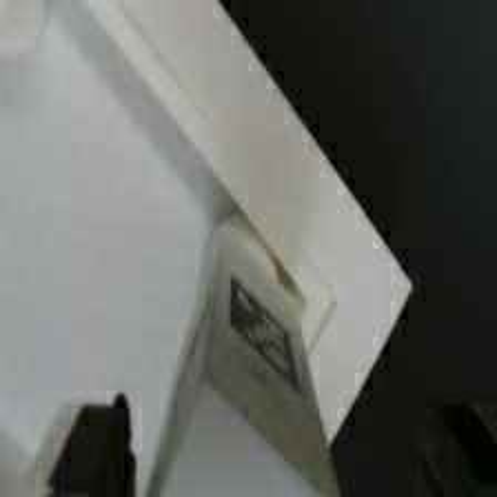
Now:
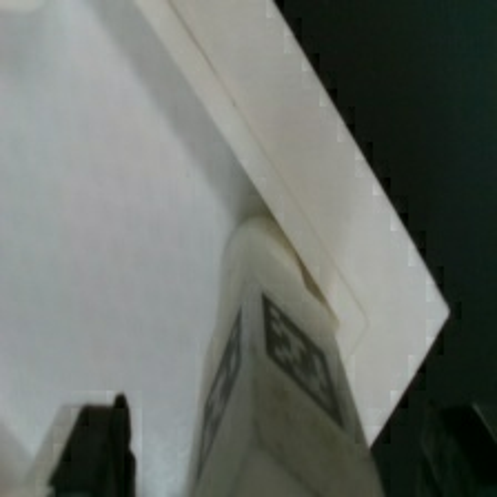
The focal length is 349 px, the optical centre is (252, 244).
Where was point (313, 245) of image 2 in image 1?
[278, 235]
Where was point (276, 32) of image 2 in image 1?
[236, 46]
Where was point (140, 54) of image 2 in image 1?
[122, 77]
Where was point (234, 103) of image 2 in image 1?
[201, 112]
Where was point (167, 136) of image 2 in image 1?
[148, 149]
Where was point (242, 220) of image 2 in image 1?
[220, 220]
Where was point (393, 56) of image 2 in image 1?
[351, 61]
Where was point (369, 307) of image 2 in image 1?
[331, 288]
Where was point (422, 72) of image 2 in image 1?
[379, 73]
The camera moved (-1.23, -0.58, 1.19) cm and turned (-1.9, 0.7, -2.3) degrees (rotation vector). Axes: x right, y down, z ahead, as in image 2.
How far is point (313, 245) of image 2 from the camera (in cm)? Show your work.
Match in image 1: (278, 235)
Lens distortion: small
Without the rotation = (278, 235) rotated by (1.9, -0.7, 2.3) degrees = (274, 224)
Disparity in x = 274 - 313 = -39 px
Pixels from centre = 274 - 252 = 22 px
Depth = (focal length × move right - pixels from centre × move ahead) / disparity = (349 × (-1.23) - 22 × 1.19) / (-39) = (-429.27 - 26.18) / (-39) = -455.45 / (-39) = 11.7 cm
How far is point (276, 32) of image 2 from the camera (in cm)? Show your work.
Match in image 1: (236, 46)
Lens distortion: small, but non-square pixels can throw off triangulation
Estimated depth ≈ 10.5 cm
